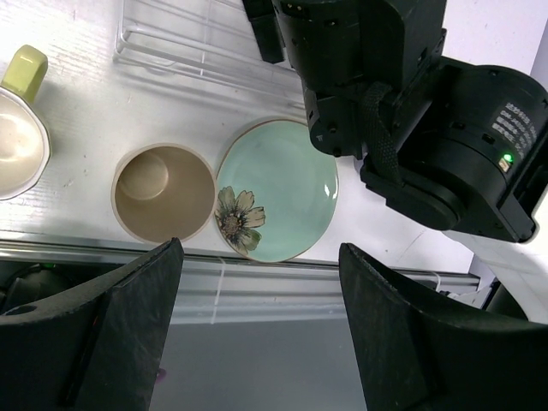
> Forward gap along the approach axis between gripper tips and the mint-green plate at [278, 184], in millimetres?
244 millimeters
> Exercise: find the lateral displacement from the fingertips to the tan cup at [164, 186]. (in millimetres)
Left 125 millimeters
> how much to nudge the hand left or right for the mint-green plate
(in millimetres)
Right 11 millimeters
> Tell me the distance from the viewpoint to the tan cup at [164, 186]. (in millimetres)
398 millimeters
